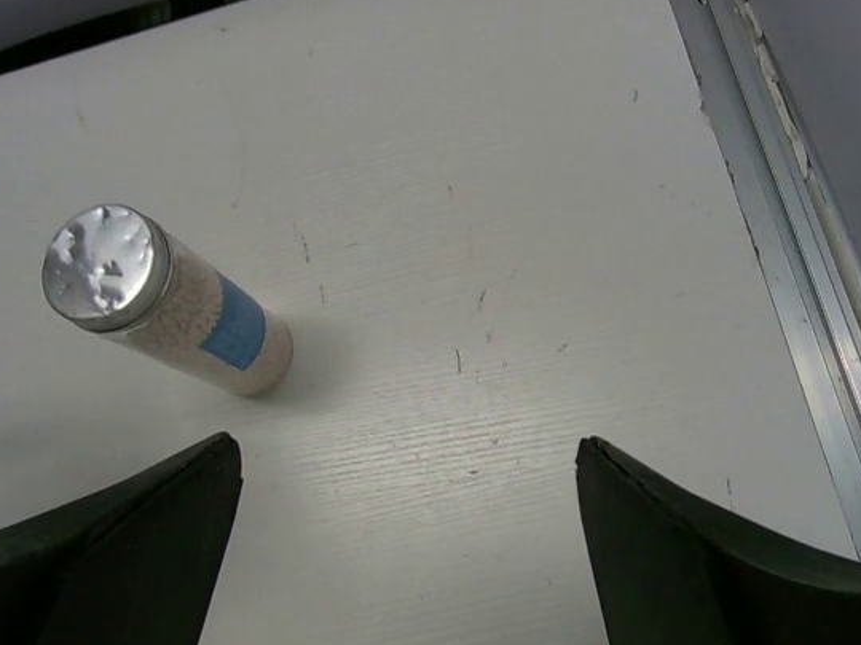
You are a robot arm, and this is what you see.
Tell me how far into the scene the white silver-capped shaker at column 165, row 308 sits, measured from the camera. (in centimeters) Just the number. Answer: 28.4
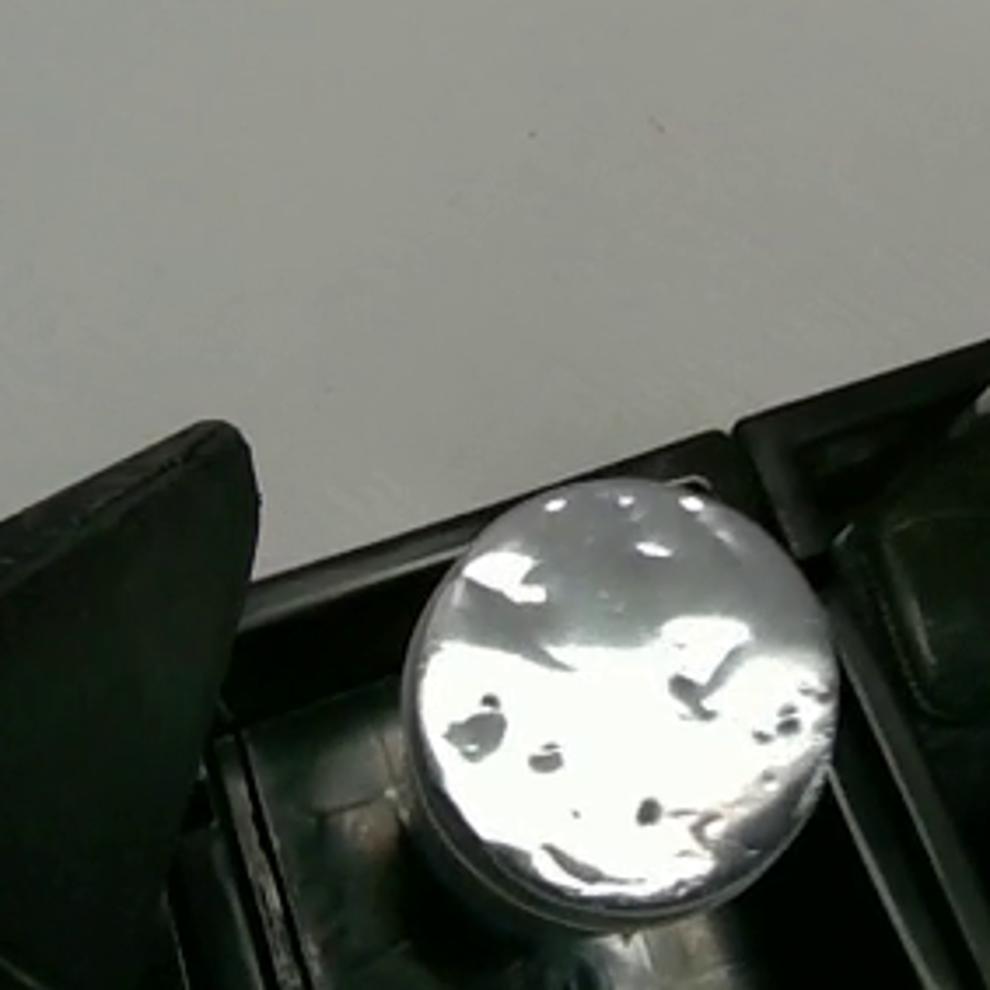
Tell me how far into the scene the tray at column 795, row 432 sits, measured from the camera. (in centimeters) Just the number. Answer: 27.9
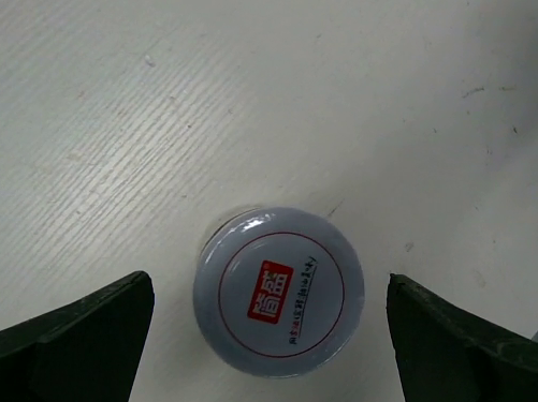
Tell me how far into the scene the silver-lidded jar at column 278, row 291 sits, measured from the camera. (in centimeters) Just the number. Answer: 14.3
